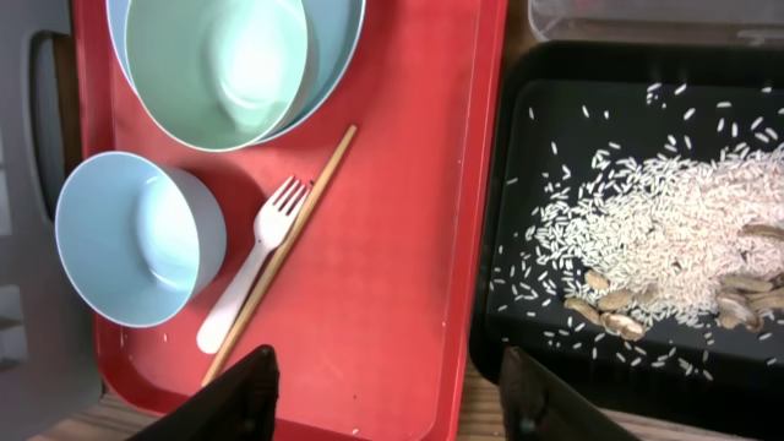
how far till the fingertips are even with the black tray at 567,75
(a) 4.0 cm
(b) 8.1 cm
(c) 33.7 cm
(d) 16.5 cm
d
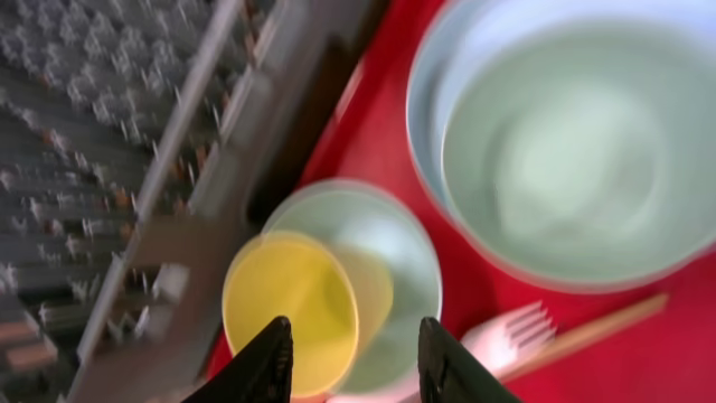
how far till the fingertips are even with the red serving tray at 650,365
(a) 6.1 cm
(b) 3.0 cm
a
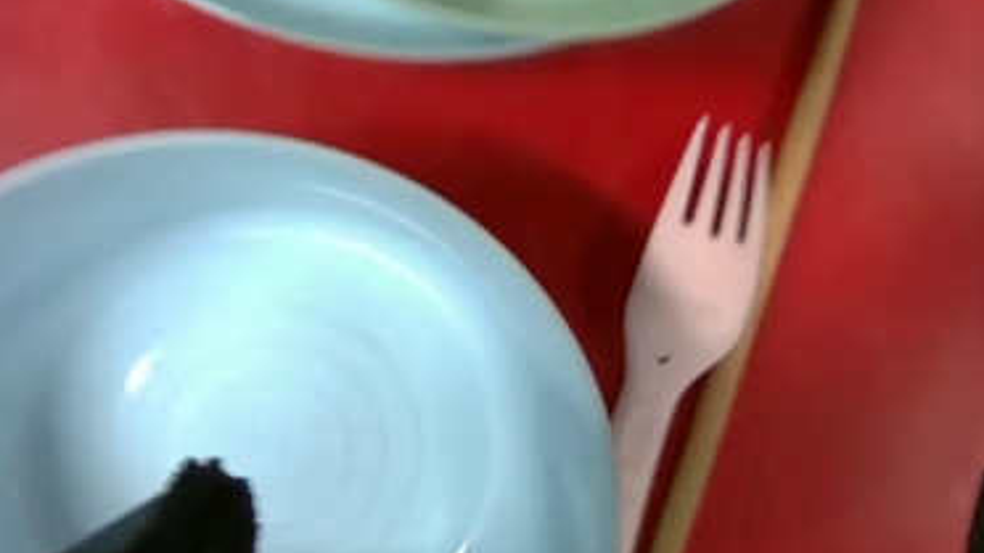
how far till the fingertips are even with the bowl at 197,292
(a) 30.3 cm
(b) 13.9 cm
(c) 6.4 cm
c
